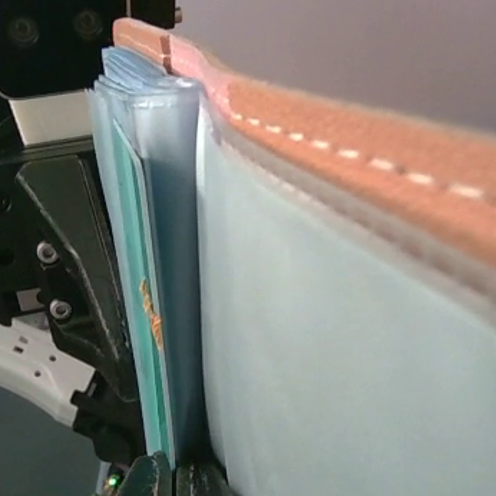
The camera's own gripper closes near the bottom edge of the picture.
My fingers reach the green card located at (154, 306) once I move 0cm to the left, 3cm up and 1cm forward.
